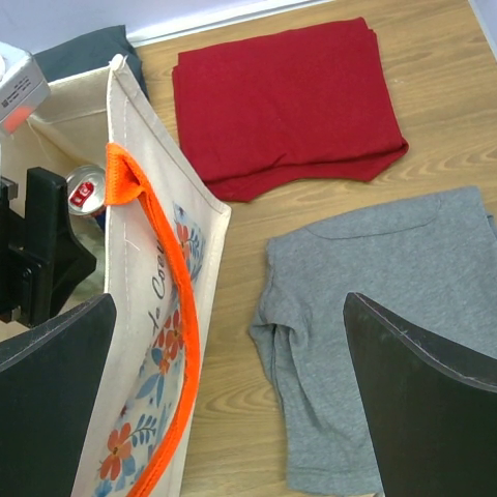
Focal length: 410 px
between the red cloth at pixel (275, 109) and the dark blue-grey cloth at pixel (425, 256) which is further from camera the red cloth
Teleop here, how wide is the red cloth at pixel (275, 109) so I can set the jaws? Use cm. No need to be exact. 27 centimetres
